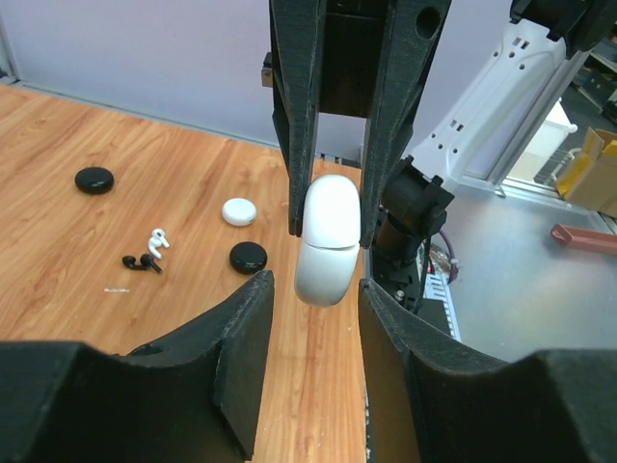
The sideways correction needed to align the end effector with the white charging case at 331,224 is 6 mm to the right.
